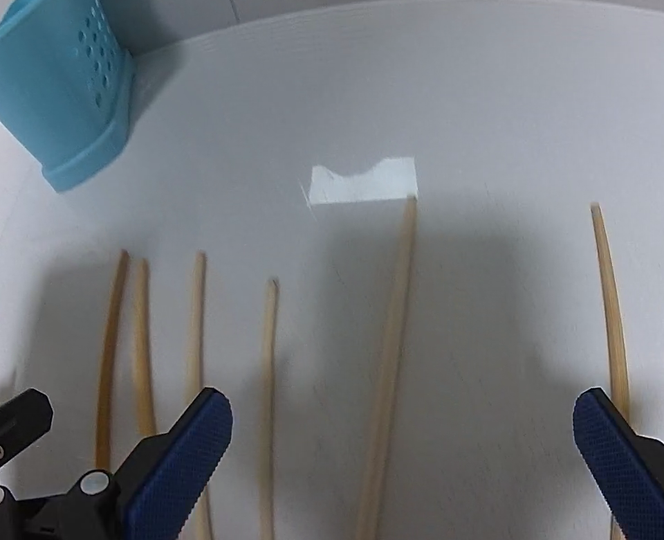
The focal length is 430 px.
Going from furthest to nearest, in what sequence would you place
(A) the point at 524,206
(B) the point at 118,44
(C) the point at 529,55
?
(B) the point at 118,44, (C) the point at 529,55, (A) the point at 524,206

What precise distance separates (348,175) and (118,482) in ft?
0.614

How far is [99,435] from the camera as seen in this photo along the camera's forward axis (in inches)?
7.22

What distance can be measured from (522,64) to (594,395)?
0.241 metres

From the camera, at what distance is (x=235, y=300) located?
0.202 m

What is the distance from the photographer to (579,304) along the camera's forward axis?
0.539 ft

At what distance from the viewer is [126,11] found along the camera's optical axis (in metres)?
0.303

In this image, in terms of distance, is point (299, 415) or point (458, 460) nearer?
point (458, 460)

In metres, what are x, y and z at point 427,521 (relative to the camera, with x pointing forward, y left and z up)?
(0.139, -0.033, -0.096)

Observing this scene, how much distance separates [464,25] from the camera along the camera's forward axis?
0.904 feet

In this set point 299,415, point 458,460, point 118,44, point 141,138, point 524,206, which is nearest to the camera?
point 458,460

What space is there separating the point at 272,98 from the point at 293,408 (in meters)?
0.200

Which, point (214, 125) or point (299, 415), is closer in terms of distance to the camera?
point (299, 415)

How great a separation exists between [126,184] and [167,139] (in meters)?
0.042

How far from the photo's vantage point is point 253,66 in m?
0.295

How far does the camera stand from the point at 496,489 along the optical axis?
0.139m

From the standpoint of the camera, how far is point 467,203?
201 millimetres

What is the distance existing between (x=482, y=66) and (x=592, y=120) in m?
0.083

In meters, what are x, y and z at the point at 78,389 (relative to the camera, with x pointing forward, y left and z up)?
(0.198, 0.143, -0.063)

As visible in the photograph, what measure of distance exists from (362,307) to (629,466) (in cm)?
13.2

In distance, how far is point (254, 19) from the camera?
0.325 m

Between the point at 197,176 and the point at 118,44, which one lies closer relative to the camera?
the point at 197,176

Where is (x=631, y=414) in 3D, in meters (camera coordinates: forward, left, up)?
(0.136, -0.121, -0.061)
